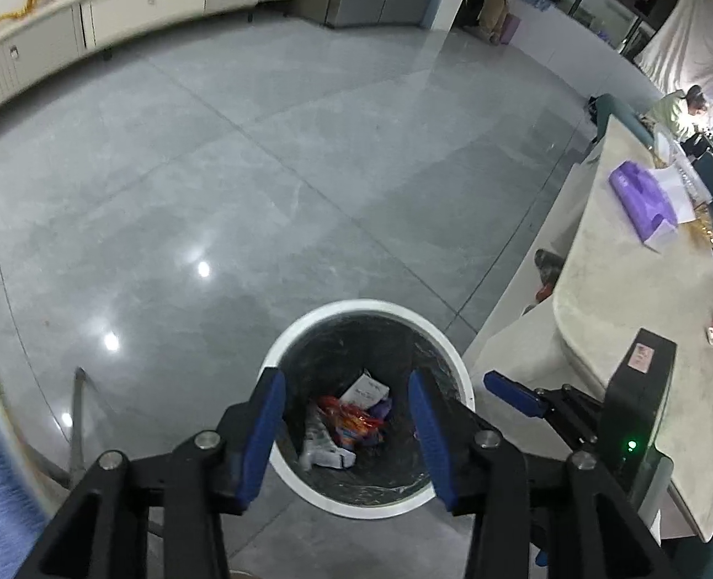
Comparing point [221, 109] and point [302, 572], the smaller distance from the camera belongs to point [302, 572].
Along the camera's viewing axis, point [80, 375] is 44.9 centimetres out.
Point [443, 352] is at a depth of 39.3 centimetres.
